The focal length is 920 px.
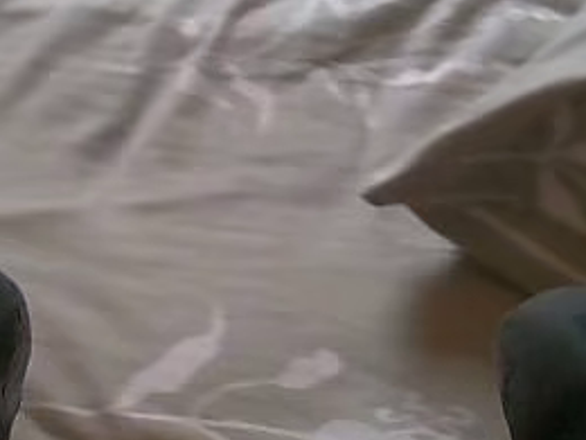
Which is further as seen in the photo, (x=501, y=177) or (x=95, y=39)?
(x=95, y=39)

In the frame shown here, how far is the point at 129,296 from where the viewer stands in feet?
1.451

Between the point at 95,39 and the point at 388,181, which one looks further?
the point at 95,39

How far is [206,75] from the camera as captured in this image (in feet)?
1.681

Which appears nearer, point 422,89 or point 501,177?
point 501,177

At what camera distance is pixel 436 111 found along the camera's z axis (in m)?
0.490

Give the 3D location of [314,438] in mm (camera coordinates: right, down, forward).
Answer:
(9, 98, 401)

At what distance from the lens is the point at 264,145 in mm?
487

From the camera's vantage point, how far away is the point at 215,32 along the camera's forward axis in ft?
1.732

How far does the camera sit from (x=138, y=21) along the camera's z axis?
1.757 feet

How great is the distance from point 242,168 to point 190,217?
40 millimetres

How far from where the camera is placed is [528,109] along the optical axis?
14.99 inches

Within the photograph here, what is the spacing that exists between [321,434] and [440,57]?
223 millimetres

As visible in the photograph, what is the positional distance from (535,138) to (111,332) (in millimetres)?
213

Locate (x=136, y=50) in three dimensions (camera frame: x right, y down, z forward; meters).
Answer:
(-0.093, -0.098, 0.524)

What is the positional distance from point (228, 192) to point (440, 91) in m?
0.127

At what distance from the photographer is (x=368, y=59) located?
513mm

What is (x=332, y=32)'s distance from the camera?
1.713 feet

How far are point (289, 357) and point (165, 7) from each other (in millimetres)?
238

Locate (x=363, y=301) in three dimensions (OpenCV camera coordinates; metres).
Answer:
(0.033, 0.039, 0.435)

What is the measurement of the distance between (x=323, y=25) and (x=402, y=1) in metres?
0.047
